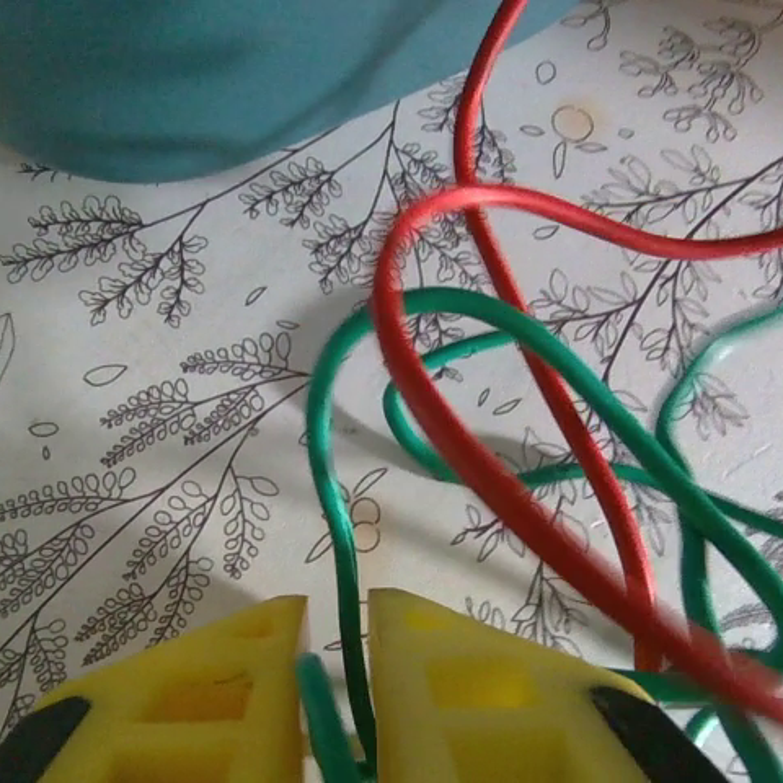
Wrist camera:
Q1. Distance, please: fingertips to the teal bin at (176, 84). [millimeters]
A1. 86mm.

